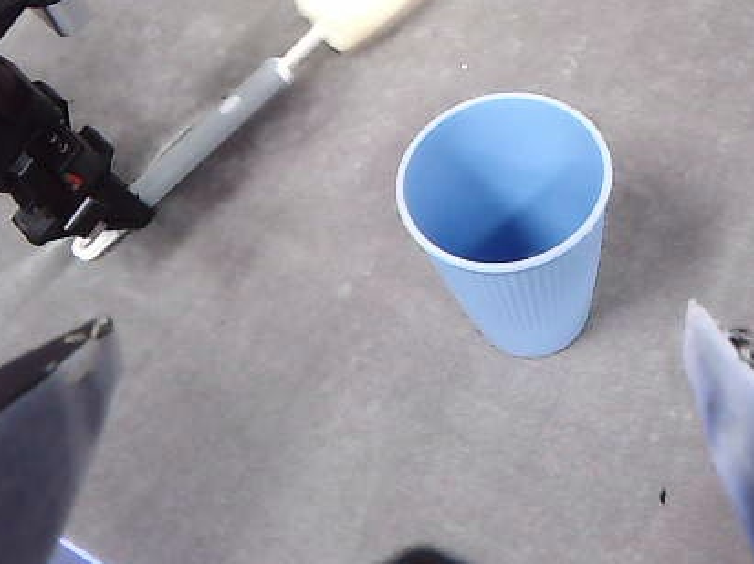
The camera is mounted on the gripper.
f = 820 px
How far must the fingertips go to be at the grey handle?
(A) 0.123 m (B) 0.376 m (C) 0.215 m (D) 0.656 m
B
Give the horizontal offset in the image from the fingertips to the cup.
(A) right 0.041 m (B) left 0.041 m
A
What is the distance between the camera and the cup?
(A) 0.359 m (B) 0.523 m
A
